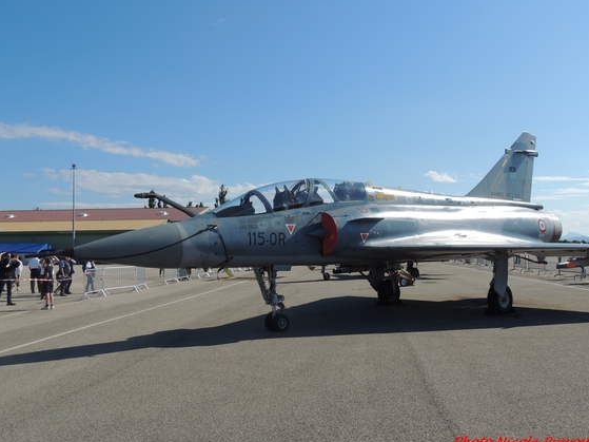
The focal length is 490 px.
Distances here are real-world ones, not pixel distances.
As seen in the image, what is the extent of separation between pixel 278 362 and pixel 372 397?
1.90 metres

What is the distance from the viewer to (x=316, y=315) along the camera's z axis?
36.5ft

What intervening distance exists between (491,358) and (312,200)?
14.7ft

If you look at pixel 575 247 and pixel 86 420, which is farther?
pixel 575 247

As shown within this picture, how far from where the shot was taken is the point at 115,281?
73.5ft

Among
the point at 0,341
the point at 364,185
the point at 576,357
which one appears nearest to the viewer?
the point at 576,357

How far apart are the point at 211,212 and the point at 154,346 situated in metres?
2.47

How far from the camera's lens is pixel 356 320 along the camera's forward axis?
10.3 meters

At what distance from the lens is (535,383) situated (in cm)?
532

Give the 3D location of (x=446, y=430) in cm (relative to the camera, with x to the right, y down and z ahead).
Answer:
(125, 172, 400)

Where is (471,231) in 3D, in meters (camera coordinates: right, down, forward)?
(4.26, 0.26, 11.68)

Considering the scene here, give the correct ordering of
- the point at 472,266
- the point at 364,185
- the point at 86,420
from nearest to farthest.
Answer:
the point at 86,420 → the point at 364,185 → the point at 472,266

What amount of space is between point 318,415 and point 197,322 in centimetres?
663

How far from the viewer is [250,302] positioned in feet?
46.6

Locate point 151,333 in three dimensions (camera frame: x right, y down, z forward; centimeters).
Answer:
(-274, 215, 931)

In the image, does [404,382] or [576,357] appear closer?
[404,382]

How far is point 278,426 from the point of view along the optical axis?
165 inches

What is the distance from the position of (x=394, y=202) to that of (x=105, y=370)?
717 centimetres

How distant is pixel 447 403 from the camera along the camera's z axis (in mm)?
4712

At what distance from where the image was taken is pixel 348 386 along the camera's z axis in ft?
17.6

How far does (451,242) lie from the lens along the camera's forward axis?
10531 millimetres

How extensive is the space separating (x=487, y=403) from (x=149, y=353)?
4.88m

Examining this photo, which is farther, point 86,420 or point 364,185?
point 364,185
